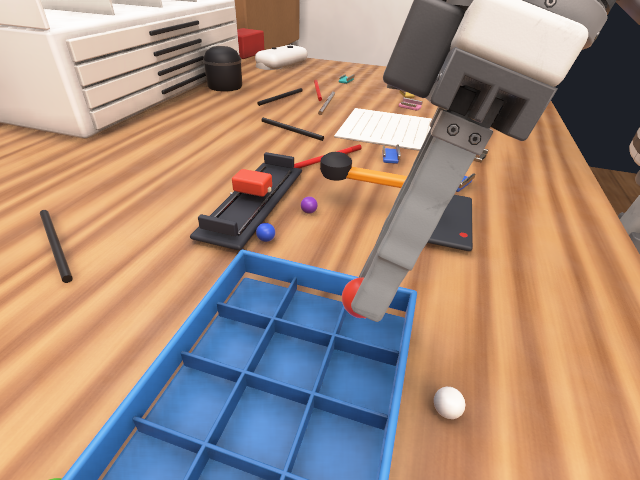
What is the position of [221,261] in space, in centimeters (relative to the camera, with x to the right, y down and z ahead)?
(-11.5, 2.5, 44.4)

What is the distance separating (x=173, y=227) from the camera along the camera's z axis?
49.4 centimetres

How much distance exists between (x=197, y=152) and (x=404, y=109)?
1.651ft

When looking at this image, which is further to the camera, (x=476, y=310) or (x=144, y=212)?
(x=144, y=212)

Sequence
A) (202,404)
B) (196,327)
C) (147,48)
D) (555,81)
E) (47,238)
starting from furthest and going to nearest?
(147,48), (47,238), (196,327), (202,404), (555,81)

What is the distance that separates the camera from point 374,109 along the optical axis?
2.945 ft

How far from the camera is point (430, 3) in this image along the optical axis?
0.151 metres

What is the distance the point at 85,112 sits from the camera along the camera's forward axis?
0.684 metres

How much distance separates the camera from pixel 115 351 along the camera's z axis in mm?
341

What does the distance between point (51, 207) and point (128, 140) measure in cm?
23.3

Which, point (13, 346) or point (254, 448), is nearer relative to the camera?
point (254, 448)

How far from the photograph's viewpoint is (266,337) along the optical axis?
0.325m

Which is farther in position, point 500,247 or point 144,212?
point 144,212

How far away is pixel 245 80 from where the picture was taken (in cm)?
105.4

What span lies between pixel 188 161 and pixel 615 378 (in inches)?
24.86

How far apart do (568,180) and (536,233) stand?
0.665ft

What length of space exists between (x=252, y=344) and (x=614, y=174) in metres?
2.829

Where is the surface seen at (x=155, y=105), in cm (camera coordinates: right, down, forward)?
(-36.9, -30.2, 85.2)

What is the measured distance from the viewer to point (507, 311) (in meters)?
0.397

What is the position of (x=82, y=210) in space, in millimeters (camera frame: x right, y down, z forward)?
(-324, -40, 517)

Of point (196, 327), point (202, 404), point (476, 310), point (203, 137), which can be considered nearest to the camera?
point (202, 404)

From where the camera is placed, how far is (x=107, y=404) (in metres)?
0.302

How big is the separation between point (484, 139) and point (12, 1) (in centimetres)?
75.6
